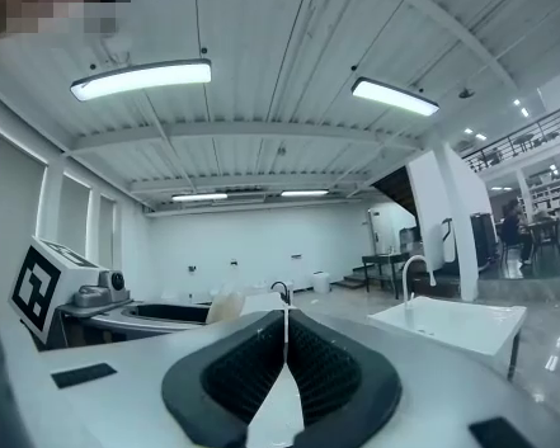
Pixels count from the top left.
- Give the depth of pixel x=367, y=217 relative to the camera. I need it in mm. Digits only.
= 5506
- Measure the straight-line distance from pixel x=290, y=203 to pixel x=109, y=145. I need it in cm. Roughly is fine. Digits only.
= 396
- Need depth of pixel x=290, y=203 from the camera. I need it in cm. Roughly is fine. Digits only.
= 495
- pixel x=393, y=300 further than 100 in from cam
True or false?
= true
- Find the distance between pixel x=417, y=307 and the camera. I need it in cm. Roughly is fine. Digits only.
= 94
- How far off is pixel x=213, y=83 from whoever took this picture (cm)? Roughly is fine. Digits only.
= 155
